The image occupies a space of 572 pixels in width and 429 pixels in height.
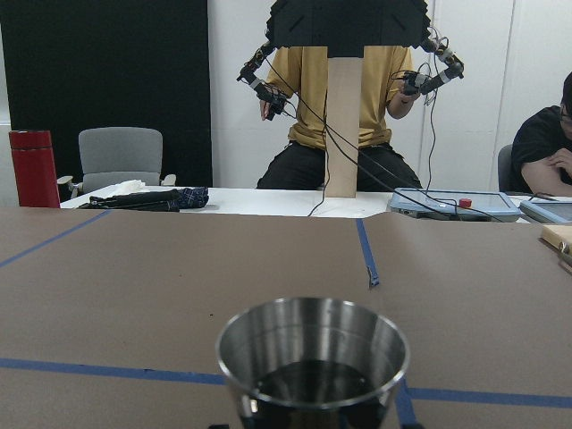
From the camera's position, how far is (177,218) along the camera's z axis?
64.0cm

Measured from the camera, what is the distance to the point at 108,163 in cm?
227.3

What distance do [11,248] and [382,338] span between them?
0.522 metres

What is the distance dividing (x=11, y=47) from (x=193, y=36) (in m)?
1.013

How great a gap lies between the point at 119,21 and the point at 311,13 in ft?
5.076

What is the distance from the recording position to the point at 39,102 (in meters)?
2.344

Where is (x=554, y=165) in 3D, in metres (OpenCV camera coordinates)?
(0.915, -0.174, 1.414)

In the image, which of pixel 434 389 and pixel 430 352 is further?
pixel 430 352

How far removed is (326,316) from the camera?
0.147 m

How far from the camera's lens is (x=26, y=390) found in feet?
0.853

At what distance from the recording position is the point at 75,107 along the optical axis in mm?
2345

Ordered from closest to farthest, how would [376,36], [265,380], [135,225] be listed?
[265,380] → [135,225] → [376,36]

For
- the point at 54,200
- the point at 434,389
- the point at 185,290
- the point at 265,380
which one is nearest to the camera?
the point at 265,380

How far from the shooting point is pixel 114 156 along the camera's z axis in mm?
2276

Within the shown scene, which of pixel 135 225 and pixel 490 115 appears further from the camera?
pixel 490 115

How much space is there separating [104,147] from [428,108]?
1.826 meters

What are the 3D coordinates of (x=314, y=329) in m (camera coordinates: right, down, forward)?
(0.010, 0.040, 0.148)

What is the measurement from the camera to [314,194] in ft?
4.195

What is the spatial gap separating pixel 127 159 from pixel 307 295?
7.010ft

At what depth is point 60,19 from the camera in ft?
7.290

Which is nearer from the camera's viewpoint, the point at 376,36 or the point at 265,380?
the point at 265,380

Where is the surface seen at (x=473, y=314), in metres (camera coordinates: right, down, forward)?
(0.160, 0.083, 0.356)

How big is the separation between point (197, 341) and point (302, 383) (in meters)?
0.189
